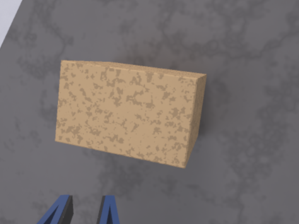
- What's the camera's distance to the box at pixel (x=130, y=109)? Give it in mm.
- 183 millimeters.
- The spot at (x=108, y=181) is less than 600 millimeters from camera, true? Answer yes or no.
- Yes.
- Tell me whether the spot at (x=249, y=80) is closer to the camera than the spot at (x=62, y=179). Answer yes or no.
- Yes.
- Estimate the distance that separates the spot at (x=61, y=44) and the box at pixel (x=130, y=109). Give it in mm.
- 142 millimeters.
